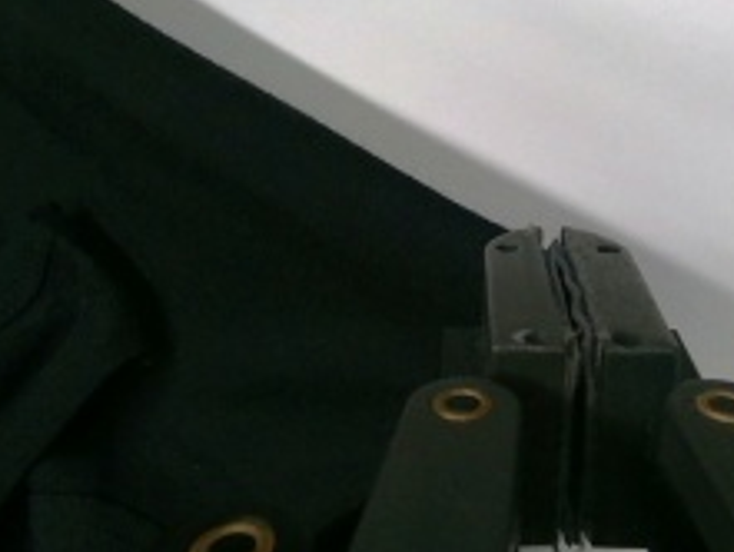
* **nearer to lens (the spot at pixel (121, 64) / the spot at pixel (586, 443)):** The spot at pixel (586, 443)
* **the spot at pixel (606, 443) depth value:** 77 mm
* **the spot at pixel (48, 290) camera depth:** 233 mm
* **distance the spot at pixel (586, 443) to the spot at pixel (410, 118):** 168 mm
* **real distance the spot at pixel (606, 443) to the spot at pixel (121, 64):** 216 mm
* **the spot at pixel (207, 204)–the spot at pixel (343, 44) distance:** 75 mm
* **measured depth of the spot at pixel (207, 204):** 227 mm
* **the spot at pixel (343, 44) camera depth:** 252 mm
